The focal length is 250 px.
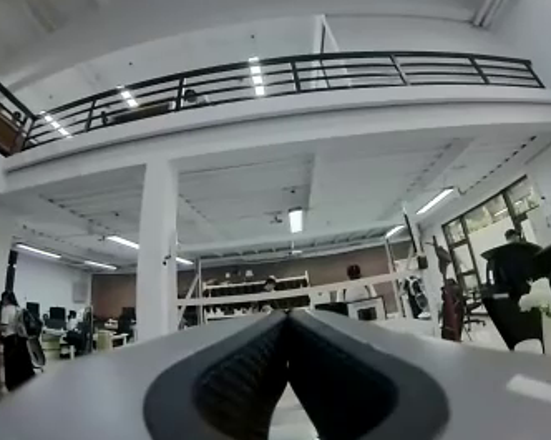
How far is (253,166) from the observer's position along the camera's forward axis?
9.687ft

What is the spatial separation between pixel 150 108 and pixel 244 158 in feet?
4.958

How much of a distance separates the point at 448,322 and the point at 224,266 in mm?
6160

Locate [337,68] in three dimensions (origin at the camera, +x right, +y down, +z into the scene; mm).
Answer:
(743, -1811, 2639)

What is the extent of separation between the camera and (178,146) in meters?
2.142

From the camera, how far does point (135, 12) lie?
3.290 metres

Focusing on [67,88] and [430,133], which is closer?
[430,133]

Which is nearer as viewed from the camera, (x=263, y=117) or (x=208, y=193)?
(x=263, y=117)

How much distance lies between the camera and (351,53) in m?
2.600

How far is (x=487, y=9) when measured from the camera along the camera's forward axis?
2586mm

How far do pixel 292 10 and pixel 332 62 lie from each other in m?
1.356

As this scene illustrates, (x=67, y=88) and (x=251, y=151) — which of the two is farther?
(x=67, y=88)

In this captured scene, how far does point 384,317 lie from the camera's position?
255.2 cm

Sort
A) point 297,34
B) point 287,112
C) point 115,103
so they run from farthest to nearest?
point 297,34 → point 115,103 → point 287,112

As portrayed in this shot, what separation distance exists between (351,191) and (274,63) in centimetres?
234.5

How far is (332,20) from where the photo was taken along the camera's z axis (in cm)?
317.6

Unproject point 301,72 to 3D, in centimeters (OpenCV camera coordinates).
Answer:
(29.6, -175.2, 266.5)

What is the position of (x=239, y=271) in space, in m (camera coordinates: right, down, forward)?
(-1.038, 1.505, 7.301)

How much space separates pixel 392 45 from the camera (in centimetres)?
301.6

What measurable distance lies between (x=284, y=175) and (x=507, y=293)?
110.02 inches

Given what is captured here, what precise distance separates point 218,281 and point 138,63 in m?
6.052

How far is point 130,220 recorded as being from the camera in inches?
161.45

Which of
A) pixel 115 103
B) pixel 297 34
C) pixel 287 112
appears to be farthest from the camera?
pixel 297 34
